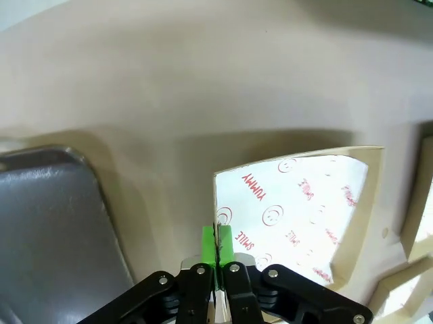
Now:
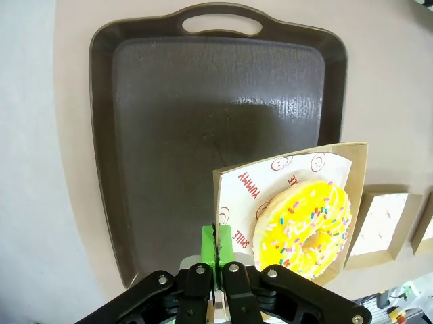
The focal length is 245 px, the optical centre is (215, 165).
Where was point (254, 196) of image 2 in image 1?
moved
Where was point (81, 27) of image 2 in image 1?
out of view
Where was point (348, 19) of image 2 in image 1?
[123, 83]
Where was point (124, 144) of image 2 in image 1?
out of view
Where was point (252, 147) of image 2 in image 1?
[59, 281]
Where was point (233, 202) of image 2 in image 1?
moved
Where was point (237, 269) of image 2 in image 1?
on the gripper
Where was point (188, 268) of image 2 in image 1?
on the gripper
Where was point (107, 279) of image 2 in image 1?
out of view
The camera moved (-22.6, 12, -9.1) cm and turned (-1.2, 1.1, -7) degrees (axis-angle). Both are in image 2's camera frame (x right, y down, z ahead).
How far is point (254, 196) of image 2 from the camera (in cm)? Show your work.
Same point in image 1: it moved, so can't triangulate
Depth ≈ 15.0 cm
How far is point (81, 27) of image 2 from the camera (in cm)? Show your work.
Same point in image 1: out of view, so can't triangulate
Depth ≈ 23.1 cm
